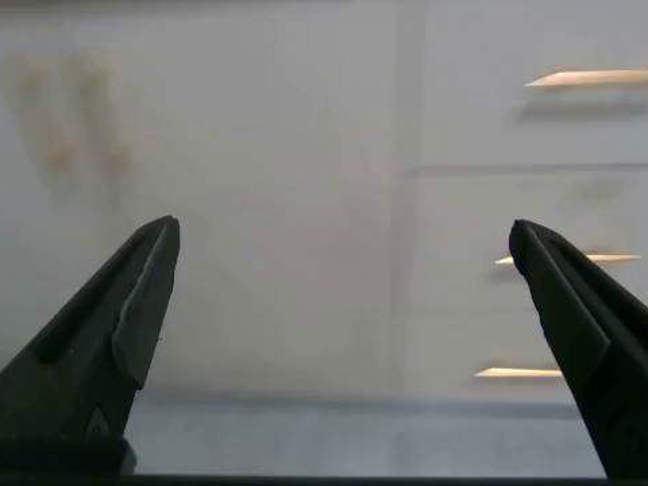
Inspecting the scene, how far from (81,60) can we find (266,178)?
286 mm

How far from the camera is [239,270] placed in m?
0.723

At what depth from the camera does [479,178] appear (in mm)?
588

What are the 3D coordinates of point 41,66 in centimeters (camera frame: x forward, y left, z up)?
(57.8, 37.8, 23.6)

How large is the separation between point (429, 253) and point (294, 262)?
0.211m

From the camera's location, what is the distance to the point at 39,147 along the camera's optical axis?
0.651m

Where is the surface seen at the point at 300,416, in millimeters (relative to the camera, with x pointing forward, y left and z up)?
(854, 46, -336)

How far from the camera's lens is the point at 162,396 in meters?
0.914

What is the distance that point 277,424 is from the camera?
0.846 meters

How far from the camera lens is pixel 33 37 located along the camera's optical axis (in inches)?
22.07

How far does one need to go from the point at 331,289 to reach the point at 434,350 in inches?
8.49

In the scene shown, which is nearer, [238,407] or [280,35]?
[280,35]

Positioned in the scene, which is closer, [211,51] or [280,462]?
[211,51]

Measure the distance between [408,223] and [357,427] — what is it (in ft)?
1.392

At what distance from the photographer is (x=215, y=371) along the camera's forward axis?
34.98 inches

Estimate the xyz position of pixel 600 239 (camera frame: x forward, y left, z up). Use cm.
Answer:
(61.7, -38.4, 0.5)

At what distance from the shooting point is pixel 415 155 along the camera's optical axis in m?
0.580

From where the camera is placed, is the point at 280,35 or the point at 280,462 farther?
the point at 280,462

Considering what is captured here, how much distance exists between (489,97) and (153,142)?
446mm

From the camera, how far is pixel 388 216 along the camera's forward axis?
63.5 centimetres

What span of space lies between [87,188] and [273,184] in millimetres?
309
